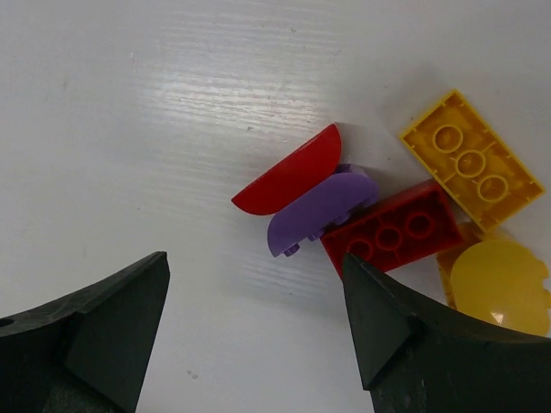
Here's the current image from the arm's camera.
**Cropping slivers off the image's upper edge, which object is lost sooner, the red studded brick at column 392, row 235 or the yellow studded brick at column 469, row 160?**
the yellow studded brick

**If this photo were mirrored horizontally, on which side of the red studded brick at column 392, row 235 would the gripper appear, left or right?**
right

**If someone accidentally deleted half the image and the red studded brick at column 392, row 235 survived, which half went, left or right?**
left

